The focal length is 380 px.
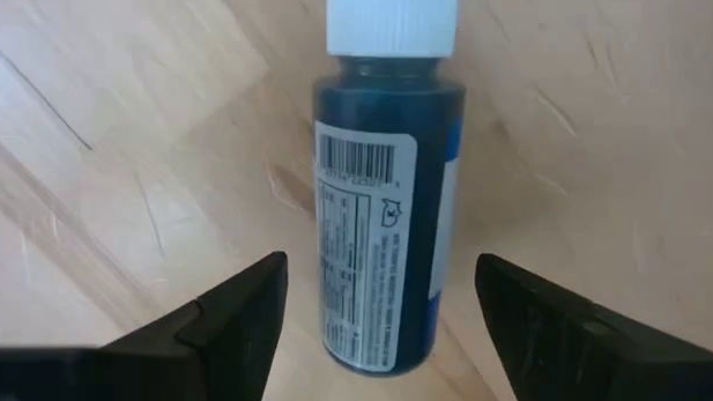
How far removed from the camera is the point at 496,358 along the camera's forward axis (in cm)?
12.6

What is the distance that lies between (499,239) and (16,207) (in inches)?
6.20

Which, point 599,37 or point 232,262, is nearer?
point 599,37

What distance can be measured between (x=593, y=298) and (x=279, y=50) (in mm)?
114

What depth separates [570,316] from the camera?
0.221 ft

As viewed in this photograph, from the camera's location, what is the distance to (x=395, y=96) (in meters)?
0.070

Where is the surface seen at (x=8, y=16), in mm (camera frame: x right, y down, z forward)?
(-93, -49, 99)

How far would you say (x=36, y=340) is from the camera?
15.1 centimetres

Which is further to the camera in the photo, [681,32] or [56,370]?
[681,32]

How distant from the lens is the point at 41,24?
0.099m

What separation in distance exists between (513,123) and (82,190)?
0.131 m

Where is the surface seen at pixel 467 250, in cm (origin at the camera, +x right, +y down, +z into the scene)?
(3.3, 1.5, 11.1)

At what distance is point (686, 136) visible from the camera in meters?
0.091

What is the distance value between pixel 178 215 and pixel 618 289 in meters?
0.135

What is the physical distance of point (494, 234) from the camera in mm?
107

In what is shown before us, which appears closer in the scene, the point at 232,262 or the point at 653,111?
the point at 653,111

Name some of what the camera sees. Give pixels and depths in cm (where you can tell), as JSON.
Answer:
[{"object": "dark blue food coloring bottle", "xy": [381, 227], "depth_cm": 8.0}, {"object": "white cap", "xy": [391, 22]}]

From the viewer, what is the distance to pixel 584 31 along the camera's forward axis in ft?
0.278
